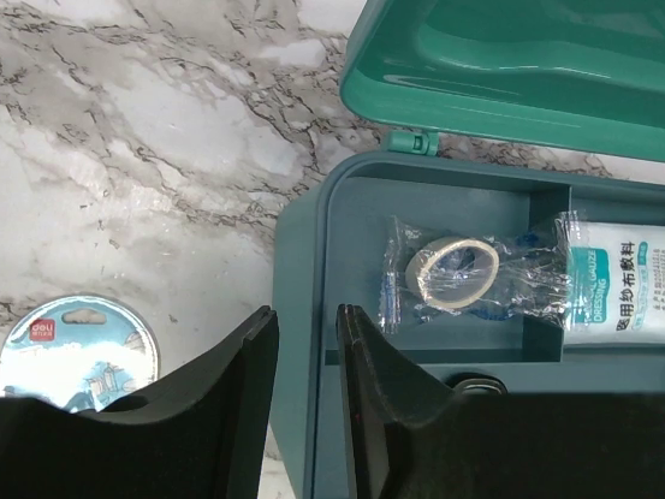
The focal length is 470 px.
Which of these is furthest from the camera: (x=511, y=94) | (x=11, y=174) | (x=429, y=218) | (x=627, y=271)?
(x=11, y=174)

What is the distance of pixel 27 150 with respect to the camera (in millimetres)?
251

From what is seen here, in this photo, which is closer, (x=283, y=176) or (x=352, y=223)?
(x=352, y=223)

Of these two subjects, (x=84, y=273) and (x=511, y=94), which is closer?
(x=511, y=94)

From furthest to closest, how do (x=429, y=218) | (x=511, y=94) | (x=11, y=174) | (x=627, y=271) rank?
1. (x=11, y=174)
2. (x=627, y=271)
3. (x=429, y=218)
4. (x=511, y=94)

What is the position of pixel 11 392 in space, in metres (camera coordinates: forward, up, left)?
(0.248, -0.077, 0.172)

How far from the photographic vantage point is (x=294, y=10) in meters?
0.291

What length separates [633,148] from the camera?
0.656 feet

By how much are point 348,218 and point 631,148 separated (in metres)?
0.126

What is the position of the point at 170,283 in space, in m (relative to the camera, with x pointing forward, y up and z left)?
(0.271, -0.019, 0.094)

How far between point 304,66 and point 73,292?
0.621 feet

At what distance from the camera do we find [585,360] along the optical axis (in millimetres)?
211

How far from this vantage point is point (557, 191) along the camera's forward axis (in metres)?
0.195

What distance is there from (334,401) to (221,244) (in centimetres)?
13.2

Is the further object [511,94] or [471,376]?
[471,376]

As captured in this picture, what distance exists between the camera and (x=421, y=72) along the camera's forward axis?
0.542 ft

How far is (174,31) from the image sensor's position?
0.272 m

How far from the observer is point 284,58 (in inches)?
11.39

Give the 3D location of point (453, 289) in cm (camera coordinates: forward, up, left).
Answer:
(19.0, -1.6, -4.9)

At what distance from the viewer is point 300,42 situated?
292mm

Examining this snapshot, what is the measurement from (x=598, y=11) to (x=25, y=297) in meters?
0.285

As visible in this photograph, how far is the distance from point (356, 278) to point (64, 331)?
0.173 m

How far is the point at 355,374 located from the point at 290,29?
255 millimetres
